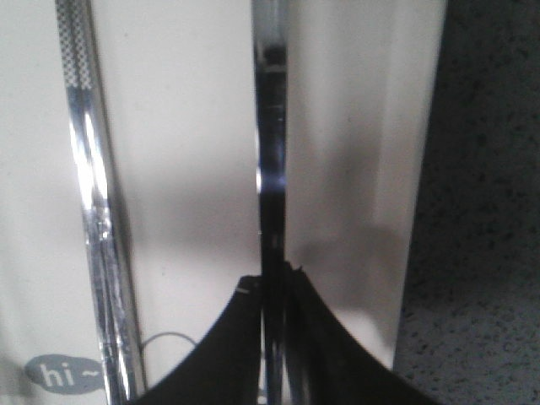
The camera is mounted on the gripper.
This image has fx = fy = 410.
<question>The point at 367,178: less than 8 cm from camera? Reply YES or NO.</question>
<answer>NO</answer>
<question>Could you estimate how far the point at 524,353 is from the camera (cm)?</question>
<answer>14.1</answer>
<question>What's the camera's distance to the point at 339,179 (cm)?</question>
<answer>12.5</answer>
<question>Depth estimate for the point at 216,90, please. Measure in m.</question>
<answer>0.119</answer>
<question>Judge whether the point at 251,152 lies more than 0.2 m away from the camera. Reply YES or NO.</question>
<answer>NO</answer>
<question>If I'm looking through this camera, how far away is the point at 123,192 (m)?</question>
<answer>0.131</answer>
